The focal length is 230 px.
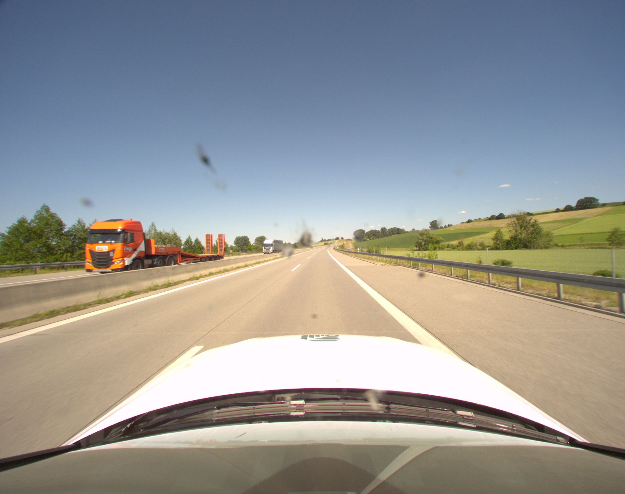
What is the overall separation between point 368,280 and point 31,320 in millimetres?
10370

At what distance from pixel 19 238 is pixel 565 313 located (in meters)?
34.3

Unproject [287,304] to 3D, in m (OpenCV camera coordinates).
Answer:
(-0.81, 1.58, 6.35)

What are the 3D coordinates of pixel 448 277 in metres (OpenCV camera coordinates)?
(6.26, 1.52, 11.16)

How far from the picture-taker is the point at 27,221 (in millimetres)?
20347

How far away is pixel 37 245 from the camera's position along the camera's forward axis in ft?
66.3

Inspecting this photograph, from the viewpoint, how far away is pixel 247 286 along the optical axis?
9.48 m

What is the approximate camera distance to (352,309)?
567cm

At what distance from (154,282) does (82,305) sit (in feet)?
9.94

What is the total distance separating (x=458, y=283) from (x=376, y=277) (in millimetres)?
3580

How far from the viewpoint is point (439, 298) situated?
6.78 metres

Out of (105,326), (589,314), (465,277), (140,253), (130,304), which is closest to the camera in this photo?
(105,326)

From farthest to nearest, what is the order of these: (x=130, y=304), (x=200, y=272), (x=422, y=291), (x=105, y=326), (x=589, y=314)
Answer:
(x=200, y=272)
(x=422, y=291)
(x=130, y=304)
(x=589, y=314)
(x=105, y=326)

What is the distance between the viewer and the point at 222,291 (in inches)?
337

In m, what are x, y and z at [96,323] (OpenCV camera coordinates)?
(-4.64, 1.62, 4.93)

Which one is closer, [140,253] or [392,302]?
[392,302]

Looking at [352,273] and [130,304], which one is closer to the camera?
[130,304]

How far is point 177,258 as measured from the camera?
21485mm

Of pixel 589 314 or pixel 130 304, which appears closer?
pixel 589 314

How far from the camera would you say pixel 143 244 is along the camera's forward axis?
17298 millimetres

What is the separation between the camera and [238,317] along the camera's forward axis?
526 centimetres

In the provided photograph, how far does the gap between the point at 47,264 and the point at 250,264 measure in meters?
14.8

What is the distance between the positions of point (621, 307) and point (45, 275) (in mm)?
29141
